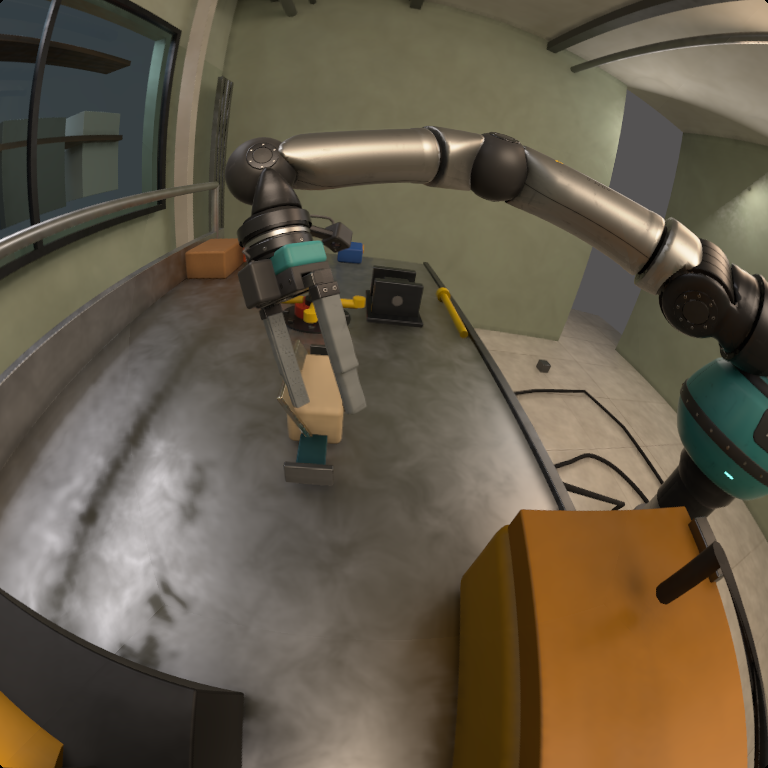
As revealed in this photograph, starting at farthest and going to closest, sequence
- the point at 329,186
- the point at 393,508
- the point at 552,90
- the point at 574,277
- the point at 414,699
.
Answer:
the point at 574,277 > the point at 552,90 > the point at 393,508 > the point at 329,186 > the point at 414,699

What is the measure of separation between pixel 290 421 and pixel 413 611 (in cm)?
25.7

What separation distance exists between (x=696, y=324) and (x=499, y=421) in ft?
1.099

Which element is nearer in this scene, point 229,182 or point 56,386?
point 229,182

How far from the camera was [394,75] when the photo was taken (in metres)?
1.701

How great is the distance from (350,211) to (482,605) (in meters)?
2.704

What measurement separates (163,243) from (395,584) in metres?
2.263

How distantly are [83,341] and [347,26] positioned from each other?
2.842 m

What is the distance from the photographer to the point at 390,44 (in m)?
1.523

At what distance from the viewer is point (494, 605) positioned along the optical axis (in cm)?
17.8

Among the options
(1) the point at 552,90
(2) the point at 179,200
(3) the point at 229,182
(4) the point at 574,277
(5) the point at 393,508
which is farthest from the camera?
(4) the point at 574,277

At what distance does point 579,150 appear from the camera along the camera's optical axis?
6.643 ft

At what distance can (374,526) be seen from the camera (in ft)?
1.076

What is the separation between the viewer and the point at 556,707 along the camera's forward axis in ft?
0.284

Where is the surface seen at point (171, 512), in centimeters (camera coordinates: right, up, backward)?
(-23.6, -14.3, -28.9)

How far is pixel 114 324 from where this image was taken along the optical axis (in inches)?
21.33

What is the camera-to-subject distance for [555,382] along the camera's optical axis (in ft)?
8.099

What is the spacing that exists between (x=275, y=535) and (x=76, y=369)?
1.735ft

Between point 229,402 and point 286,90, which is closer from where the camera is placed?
point 229,402

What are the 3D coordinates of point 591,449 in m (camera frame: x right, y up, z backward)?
(1.375, -0.434, -1.830)

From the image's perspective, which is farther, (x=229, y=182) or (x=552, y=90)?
(x=552, y=90)

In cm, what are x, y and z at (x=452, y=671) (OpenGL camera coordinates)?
(6.0, -25.4, -20.4)

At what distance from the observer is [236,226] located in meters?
2.346
